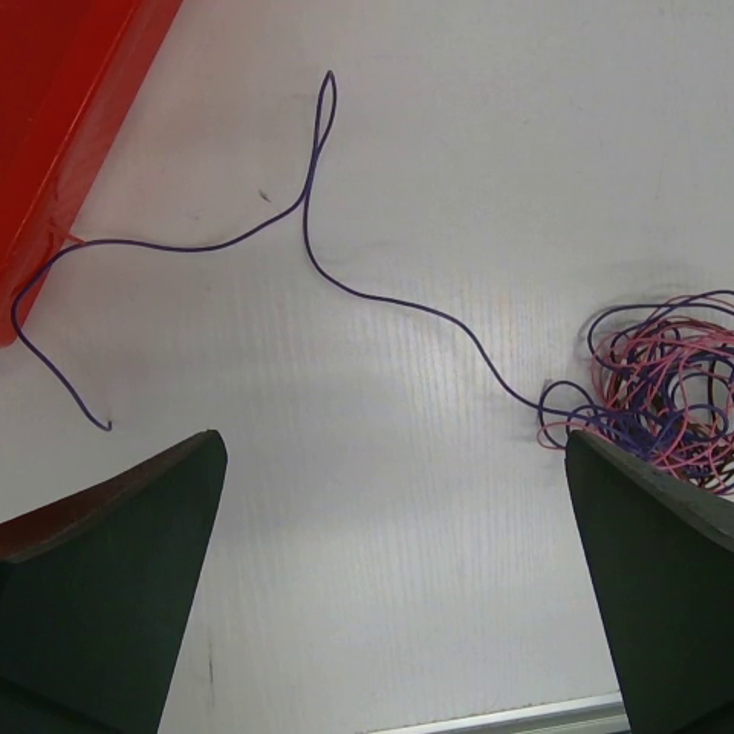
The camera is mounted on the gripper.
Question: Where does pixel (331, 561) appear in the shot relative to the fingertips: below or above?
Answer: Below.

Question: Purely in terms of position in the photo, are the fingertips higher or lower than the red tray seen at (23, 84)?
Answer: Lower.

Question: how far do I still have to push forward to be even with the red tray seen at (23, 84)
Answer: ~18.3 centimeters.

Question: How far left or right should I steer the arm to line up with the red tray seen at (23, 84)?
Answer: Left 16.4 centimeters.

